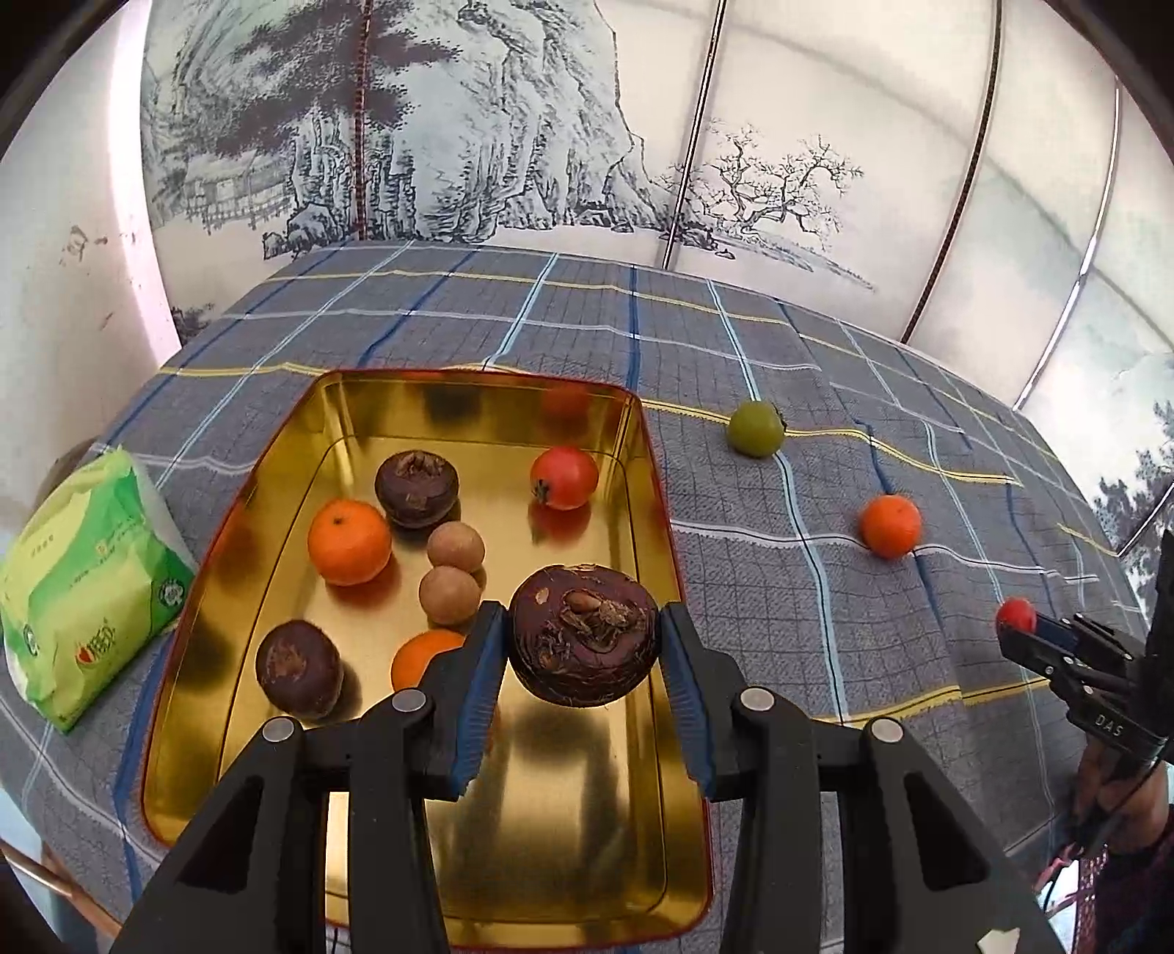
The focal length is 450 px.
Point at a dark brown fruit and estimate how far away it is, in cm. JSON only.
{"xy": [585, 643], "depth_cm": 9.9}
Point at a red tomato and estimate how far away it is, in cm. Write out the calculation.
Pixel: (564, 475)
Edges: (530, 478), (598, 478)
Apparent size = 598 − 530 = 68 px
Actual size ≈ 3.3 cm
Depth = focal length × actual size ÷ apparent size = 450 × 3.3 ÷ 68 = 21.8 cm
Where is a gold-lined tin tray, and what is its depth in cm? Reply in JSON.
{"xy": [577, 839], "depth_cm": 12.9}
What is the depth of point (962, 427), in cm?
41.4
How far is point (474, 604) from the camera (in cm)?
17.5
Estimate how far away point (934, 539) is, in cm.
26.1
